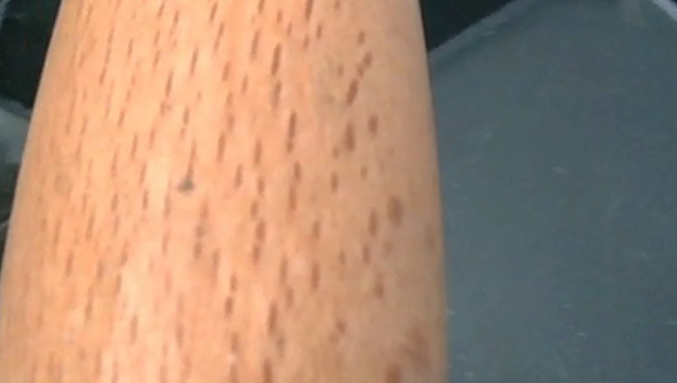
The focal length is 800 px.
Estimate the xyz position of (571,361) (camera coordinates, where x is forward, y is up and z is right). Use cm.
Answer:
(22.6, -4.9, 6.7)

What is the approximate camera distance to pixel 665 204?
0.813 feet

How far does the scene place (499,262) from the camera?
0.24m

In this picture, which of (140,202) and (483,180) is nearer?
(140,202)

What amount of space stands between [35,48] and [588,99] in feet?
0.56

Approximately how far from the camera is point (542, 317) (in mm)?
234

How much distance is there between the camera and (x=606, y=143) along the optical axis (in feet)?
0.85

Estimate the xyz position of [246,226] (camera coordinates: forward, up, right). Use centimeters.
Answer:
(4.8, -0.2, -0.6)

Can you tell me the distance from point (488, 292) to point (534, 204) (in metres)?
0.03

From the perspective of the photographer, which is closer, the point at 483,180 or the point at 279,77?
the point at 279,77

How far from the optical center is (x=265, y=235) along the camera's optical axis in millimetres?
48

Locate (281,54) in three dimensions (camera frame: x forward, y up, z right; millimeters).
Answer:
(55, 9, -4)

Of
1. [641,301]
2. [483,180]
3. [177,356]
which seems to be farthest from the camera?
[483,180]

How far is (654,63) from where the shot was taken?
27.3 centimetres

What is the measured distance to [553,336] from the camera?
0.23m

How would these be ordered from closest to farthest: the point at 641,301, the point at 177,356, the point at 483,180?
the point at 177,356, the point at 641,301, the point at 483,180

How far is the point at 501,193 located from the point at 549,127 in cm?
2.9

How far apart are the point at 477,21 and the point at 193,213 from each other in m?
0.26

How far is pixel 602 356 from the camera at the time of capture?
0.23 meters

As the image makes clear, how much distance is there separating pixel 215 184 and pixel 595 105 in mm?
239

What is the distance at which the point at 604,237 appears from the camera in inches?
9.62
